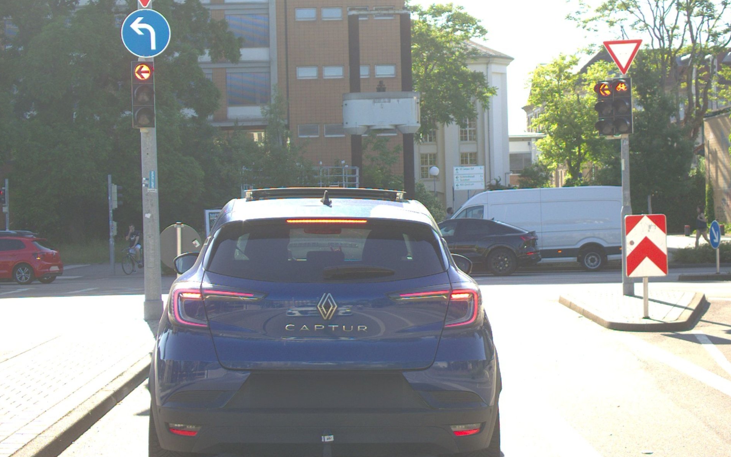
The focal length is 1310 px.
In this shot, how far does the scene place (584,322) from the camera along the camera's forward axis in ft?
55.7

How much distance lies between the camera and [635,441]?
28.4ft

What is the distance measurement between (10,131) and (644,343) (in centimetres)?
4187

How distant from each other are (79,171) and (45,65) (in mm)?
4664

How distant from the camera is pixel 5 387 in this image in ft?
33.2

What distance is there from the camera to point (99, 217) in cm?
6679

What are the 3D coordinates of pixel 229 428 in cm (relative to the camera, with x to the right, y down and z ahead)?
(-64, 94, 619)

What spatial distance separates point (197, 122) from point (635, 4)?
81.8 feet

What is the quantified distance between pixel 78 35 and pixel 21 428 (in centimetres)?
4562

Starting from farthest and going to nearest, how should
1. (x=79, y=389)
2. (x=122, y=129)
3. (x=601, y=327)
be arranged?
(x=122, y=129) → (x=601, y=327) → (x=79, y=389)

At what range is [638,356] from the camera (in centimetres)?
1323

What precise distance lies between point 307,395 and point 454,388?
70 cm

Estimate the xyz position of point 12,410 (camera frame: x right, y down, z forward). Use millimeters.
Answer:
(-2436, 1247, 9056)

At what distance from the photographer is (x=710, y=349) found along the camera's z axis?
13774mm

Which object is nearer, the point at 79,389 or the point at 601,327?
the point at 79,389

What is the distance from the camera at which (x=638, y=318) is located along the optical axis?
639 inches

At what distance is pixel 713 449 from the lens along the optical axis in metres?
8.33

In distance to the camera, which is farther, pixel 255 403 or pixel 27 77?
pixel 27 77

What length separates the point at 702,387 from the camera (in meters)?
11.1

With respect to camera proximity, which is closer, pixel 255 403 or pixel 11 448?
pixel 255 403

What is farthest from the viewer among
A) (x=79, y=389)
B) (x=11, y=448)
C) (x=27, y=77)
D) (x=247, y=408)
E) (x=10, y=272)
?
(x=27, y=77)

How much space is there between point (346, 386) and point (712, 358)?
25.5 ft

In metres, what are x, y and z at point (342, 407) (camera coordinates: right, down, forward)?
(-0.11, 0.84, 6.22)
